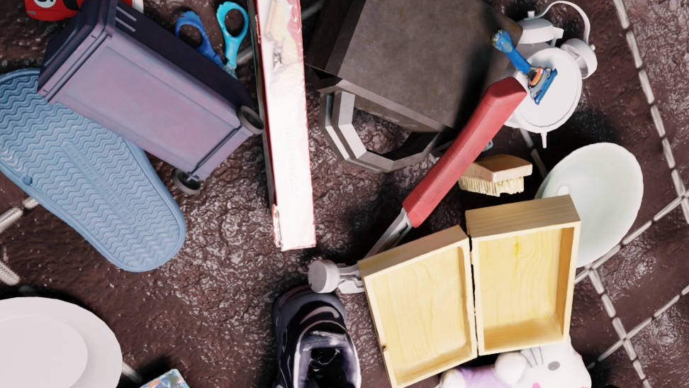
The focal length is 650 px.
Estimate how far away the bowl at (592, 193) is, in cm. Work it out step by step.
Edge pixels: (536, 198), (622, 146)
Real size ≈ 12.9 cm
Size in pixels = √((622 - 536)² + (198 - 146)²) = 100 px
Depth = focal length × real size / size in pixels = 650 × 12.9 / 100 = 83.8 cm
